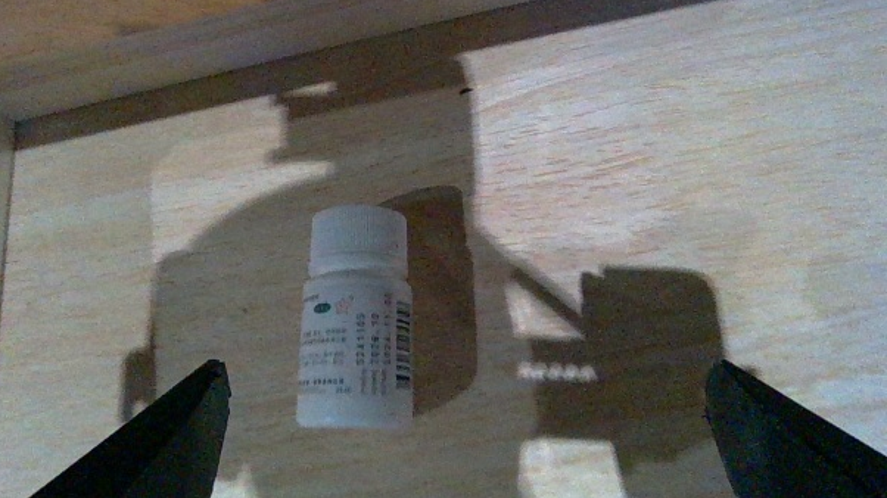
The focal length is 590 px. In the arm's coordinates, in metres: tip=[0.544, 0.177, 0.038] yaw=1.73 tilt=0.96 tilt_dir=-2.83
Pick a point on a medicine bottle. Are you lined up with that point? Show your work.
Medicine bottle: pixel (354, 376)
Spot straight below the gripper: (494, 433)
Offset right in the image ~ -0.032 m
Offset up in the image ~ 0.010 m
Image right, in the arm's axes = (cos(yaw), sin(yaw)) = (cos(1.73), sin(1.73)) = (-0.159, 0.987)
Image up, in the arm's axes = (-sin(yaw), cos(yaw)) = (-0.987, -0.159)
Move = offset right * image right + offset up * image up = -0.032 * (-0.159, 0.987) + 0.010 * (-0.987, -0.159) = (-0.005, -0.033) m
Goal = tip + move = (0.544, 0.177) + (-0.005, -0.033) = (0.539, 0.144) m
Distance to move = sqrt((-0.005)**2 + (-0.033)**2) = 0.033 m
Lined up (within 0.02 m)? 0.033 >= 0.02, so no
